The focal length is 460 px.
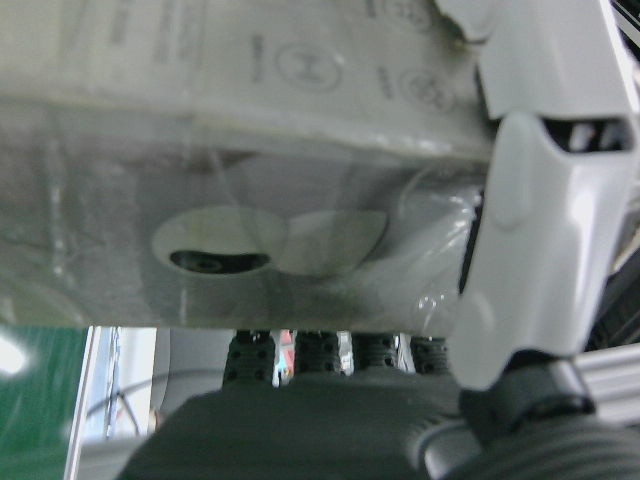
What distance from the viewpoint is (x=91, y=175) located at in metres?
0.088

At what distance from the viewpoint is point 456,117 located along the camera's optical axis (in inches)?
3.56

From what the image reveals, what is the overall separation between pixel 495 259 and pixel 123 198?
7.2 cm

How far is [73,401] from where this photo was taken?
0.317 meters

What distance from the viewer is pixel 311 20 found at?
0.096 meters

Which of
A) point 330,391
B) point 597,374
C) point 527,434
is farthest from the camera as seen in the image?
point 597,374

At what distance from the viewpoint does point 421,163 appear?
0.089 metres

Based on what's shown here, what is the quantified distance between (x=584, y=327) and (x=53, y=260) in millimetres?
111

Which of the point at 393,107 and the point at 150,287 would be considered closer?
the point at 393,107

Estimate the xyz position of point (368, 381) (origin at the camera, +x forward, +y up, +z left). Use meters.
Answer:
(0.108, -0.032, -0.011)

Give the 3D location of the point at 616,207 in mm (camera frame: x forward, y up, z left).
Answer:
(75, 6, -48)

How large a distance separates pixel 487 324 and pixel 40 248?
9.6 cm

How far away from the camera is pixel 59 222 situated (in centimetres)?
9.8

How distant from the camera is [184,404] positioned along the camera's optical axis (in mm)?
102

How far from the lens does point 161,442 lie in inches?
3.68

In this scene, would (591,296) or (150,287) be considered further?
(150,287)

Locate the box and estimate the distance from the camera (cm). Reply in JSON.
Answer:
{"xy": [250, 149], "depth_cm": 8.5}

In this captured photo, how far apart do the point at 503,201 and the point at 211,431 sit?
0.071m
